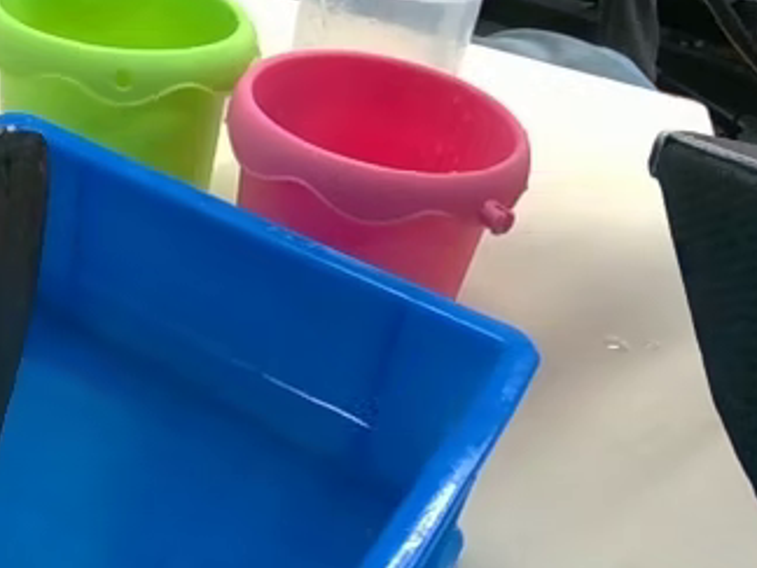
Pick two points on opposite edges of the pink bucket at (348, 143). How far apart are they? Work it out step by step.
Real span ≈ 10.4 cm
Edge pixels: (234, 96), (510, 210)
Span in pixels = √((510 − 234)² + (210 − 96)²) = 299 px
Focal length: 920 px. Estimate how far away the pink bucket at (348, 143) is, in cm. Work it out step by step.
Distance from the camera = focal length × real span / span in pixels = 920 × 10.4 / 299 = 32.0 cm
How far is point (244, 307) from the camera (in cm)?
28.1
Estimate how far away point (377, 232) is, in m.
0.30
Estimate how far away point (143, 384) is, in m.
0.30
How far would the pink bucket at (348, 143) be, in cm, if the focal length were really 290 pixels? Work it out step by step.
Distance from the camera = focal length × real span / span in pixels = 290 × 10.4 / 299 = 10.1 cm
